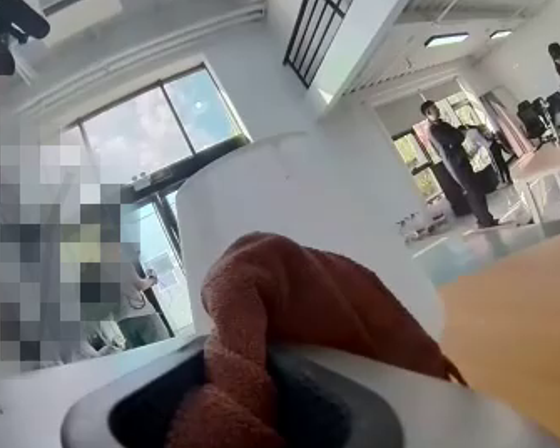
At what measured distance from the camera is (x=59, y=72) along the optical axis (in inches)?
122.96

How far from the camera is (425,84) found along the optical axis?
4.93m

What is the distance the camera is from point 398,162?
4365 mm

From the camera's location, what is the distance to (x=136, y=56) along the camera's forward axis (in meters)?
3.41

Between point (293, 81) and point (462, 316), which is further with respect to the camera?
point (293, 81)

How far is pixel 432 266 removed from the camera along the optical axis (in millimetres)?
2547

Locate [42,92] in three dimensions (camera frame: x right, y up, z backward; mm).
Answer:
(-4188, 2388, -3005)

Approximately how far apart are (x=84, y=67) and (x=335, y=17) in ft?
13.63

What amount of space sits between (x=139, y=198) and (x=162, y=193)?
41.2 cm

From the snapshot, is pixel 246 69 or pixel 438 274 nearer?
pixel 438 274

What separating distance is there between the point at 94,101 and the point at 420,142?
631.2 centimetres

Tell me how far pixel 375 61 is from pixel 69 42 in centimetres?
531.4

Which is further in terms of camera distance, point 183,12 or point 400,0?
point 183,12

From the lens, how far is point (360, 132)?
168.21 inches

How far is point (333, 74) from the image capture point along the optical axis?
3220 mm

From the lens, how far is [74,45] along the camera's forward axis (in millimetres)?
3166

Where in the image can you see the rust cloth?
[286,296]

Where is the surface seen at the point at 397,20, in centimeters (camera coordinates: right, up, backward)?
(141.5, 226.5, -232.9)
